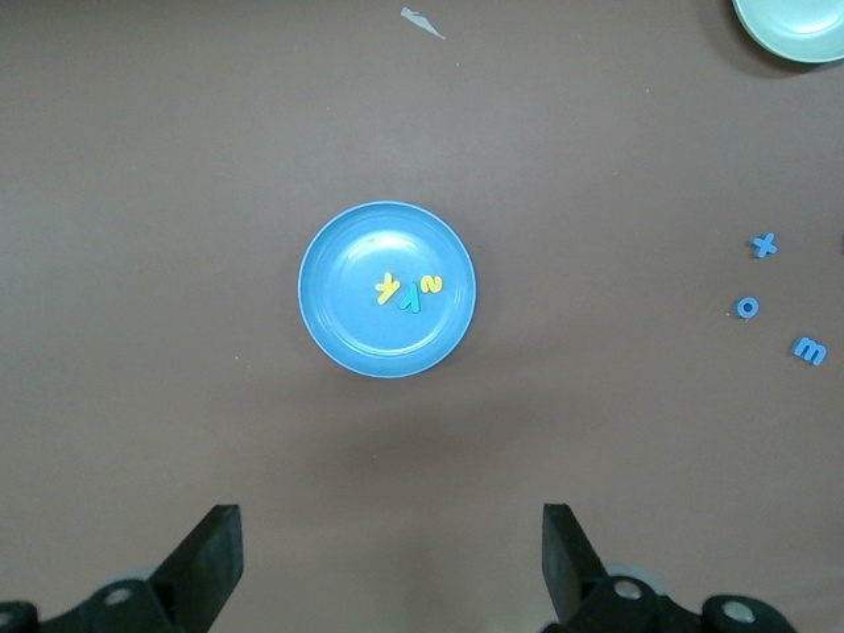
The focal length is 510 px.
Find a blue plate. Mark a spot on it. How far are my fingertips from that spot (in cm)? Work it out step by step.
Where the fingertips would meet: pixel (394, 515), depth: about 16.4 cm
Blue plate: pixel (388, 273), depth: about 58.5 cm
Forward = object depth - fingertip depth = 58.5 - 16.4 = 42.1 cm
Right of the fingertips: about -3.3 cm
Down from the fingertips: about -11.8 cm
Distance = sqrt(forward^2 + right^2 + down^2) = sqrt(42.1^2 + (-3.3)^2 + (-11.8)^2) = 43.8 cm
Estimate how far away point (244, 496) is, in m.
0.628
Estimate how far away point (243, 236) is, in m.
0.581
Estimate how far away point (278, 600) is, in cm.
65.0
